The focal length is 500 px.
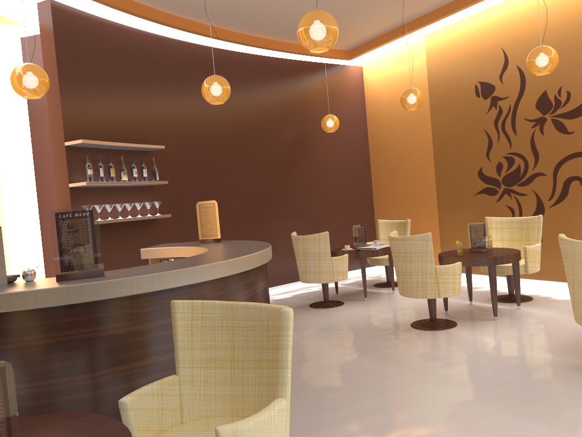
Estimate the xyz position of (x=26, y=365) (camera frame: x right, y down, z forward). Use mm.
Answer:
(-1390, 771, 2654)

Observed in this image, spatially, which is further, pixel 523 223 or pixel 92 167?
pixel 523 223

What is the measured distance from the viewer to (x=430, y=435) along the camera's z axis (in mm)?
2966

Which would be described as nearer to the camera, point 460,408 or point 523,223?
point 460,408

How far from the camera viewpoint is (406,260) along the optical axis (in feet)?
16.7

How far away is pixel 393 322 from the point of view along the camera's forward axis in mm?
5585

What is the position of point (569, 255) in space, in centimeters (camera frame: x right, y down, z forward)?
(201, 27, 364)

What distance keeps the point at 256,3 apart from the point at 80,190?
10.5ft

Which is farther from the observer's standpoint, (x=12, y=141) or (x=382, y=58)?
(x=382, y=58)

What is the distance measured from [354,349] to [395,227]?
3.70 meters

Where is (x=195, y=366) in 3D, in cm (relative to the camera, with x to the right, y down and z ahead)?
(-45, 70, 238)

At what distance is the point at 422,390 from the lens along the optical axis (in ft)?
11.9

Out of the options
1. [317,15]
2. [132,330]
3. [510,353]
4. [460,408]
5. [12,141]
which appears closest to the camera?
[132,330]

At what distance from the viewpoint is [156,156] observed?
259 inches

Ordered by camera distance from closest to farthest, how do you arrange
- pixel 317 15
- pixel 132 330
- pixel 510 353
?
pixel 132 330, pixel 317 15, pixel 510 353

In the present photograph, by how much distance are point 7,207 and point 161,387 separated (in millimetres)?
4218

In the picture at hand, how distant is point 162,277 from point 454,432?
76.1 inches

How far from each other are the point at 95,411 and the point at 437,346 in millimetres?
3058

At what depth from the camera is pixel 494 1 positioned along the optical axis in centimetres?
681

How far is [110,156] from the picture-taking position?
5.97m

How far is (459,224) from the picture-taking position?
25.5 feet

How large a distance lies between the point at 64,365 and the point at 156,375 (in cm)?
50

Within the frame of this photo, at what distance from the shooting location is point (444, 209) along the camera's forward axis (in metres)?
8.00
